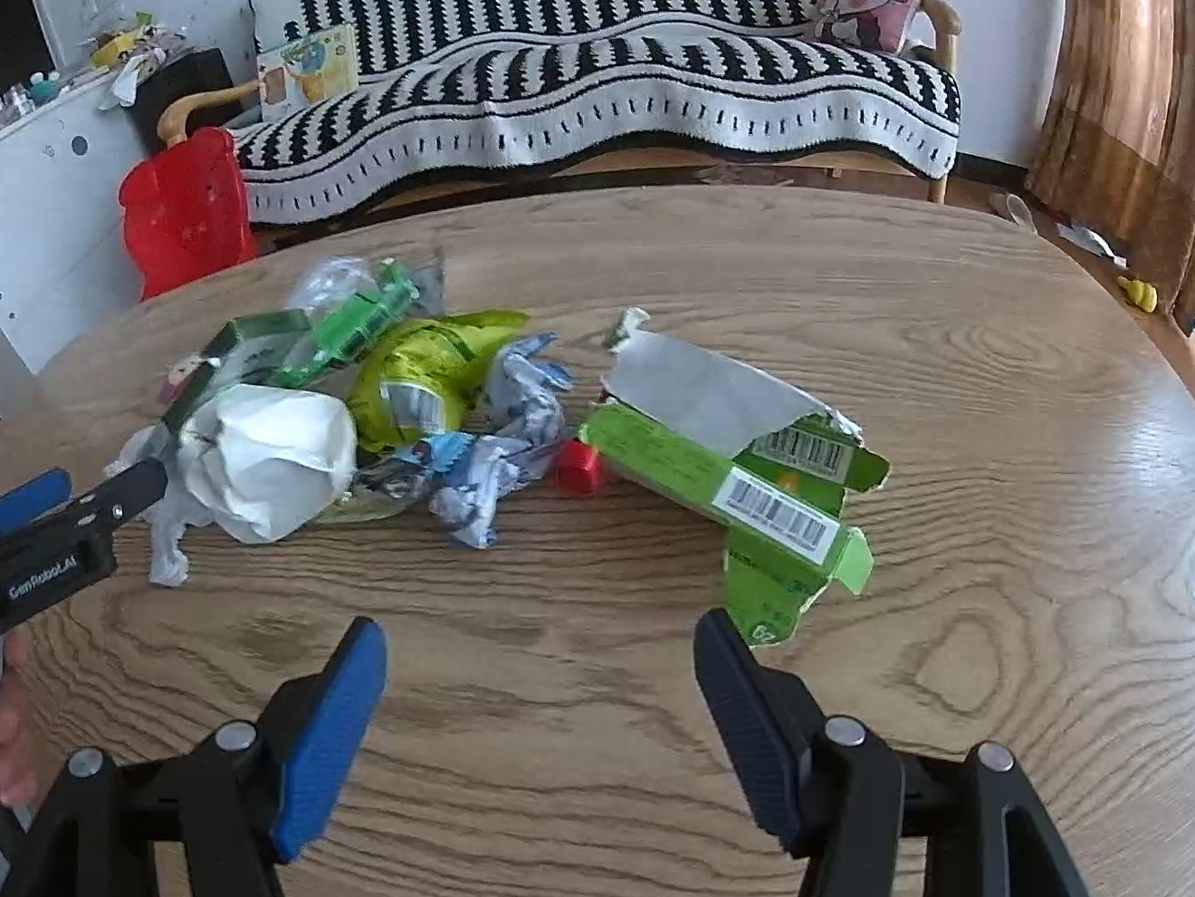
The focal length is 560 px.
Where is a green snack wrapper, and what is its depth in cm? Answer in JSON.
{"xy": [421, 376], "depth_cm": 21.5}
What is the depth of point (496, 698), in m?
0.17
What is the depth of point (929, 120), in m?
0.66
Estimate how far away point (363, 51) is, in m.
1.05
